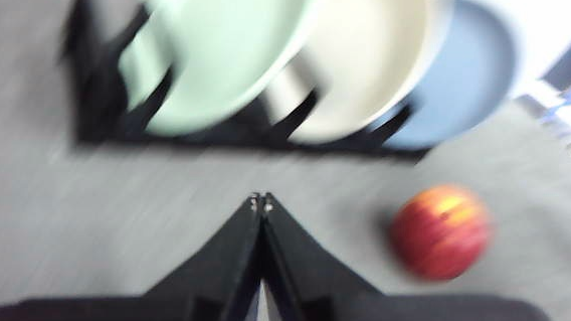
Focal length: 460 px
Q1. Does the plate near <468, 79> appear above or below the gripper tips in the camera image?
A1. The plate near <468, 79> appears above the gripper tips in the camera image.

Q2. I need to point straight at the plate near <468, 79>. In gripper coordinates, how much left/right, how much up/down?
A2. To line the gripper up with the plate near <468, 79> in its own frame, it should move 22.0 centimeters to the right and 6.4 centimeters down.

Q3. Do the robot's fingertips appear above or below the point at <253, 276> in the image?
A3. The robot's fingertips appear above the point at <253, 276> in the image.

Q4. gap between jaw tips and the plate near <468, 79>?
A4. Distance is 43.1 centimeters.

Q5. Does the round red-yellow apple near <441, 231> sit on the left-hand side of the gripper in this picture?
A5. No.

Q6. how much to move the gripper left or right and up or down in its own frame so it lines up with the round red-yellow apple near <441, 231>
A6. It's 14.6 centimeters to the right and 14.8 centimeters down in the gripper's frame.

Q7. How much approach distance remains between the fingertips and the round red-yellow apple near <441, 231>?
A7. 21.2 centimeters along the approach axis.

